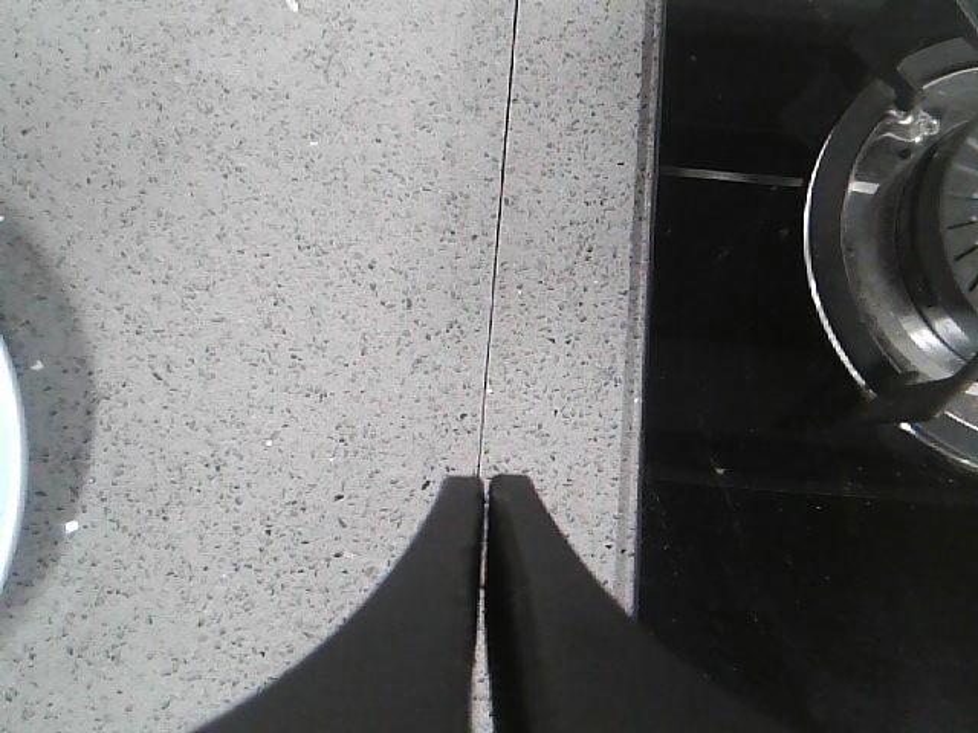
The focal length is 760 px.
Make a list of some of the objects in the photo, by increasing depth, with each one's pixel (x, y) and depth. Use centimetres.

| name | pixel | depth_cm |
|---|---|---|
| white plate | [12, 437] | 24.2 |
| black gas stove | [809, 536] | 27.4 |

